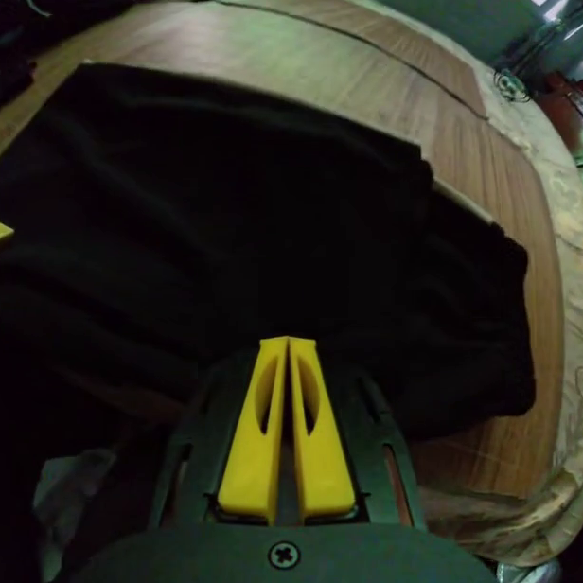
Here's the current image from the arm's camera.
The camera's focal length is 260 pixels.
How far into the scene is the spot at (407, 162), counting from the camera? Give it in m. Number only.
0.215

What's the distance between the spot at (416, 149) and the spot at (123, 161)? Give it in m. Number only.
0.247

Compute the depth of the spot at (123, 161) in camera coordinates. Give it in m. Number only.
0.176

